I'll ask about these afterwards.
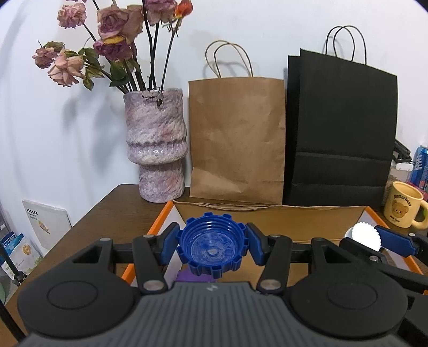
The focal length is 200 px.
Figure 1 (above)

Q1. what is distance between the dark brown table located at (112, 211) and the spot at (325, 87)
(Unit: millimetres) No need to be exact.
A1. Somewhere around 505 mm.

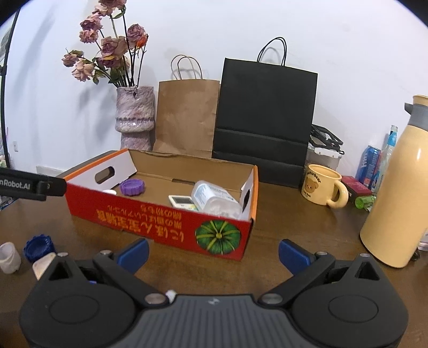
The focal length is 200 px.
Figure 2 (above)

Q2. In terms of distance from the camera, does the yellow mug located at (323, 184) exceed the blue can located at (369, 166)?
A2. no

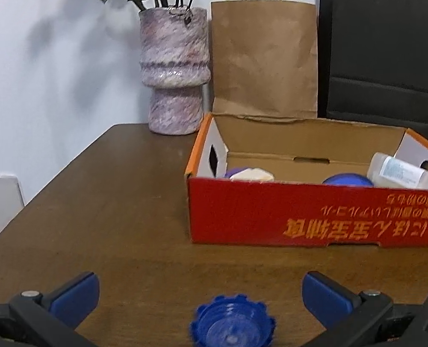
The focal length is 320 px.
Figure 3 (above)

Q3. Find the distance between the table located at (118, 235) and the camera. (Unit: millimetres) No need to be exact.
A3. 312 mm from the camera.

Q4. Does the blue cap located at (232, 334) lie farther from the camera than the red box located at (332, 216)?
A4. no

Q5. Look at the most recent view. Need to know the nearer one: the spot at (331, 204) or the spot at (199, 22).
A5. Looks like the spot at (331, 204).

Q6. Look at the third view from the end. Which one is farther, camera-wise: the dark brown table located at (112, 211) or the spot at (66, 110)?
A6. My answer is the spot at (66, 110).

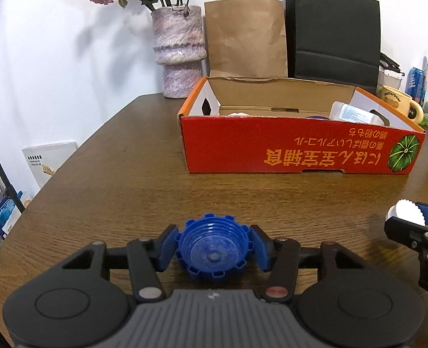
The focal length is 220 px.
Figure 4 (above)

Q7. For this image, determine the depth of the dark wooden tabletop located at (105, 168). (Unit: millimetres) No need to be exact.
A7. Its depth is about 276 mm.

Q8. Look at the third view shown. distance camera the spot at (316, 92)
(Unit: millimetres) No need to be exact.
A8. Approximately 589 mm.

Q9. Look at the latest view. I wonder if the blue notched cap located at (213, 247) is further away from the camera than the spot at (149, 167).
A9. no

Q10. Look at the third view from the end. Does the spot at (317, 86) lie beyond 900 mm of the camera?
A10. no

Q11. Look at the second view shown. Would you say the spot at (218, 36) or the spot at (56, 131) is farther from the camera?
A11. Probably the spot at (56, 131).

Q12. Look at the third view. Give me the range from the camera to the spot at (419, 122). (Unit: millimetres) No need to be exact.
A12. I'd estimate 547 mm.

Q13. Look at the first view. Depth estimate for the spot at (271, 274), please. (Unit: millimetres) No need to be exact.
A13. It's 67 mm away.

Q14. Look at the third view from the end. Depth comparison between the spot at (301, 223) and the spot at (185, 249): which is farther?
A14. Farther: the spot at (301, 223)

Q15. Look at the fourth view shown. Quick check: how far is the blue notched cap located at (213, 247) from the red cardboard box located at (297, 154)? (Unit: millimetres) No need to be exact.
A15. They're about 142 mm apart.

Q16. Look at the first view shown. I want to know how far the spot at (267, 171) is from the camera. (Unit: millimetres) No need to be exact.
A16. Around 409 mm.

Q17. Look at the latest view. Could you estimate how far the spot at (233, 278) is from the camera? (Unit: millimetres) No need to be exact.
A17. Roughly 139 mm from the viewpoint.

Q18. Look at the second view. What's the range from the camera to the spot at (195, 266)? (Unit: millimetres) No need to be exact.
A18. It's roughly 253 mm from the lens.

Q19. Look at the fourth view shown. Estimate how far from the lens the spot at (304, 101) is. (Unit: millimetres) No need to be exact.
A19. Roughly 404 mm.

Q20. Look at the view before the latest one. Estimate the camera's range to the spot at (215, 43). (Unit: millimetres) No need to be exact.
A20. Its depth is about 600 mm.

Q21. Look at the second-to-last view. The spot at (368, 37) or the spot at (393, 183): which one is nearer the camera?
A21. The spot at (393, 183) is in front.

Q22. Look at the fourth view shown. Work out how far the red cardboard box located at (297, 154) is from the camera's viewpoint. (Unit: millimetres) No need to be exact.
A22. Depth: 224 mm.

